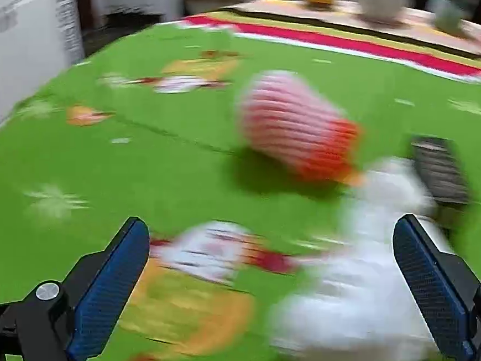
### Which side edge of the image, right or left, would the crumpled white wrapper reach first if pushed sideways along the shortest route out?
Right.

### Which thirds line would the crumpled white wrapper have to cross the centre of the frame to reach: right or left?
Left.

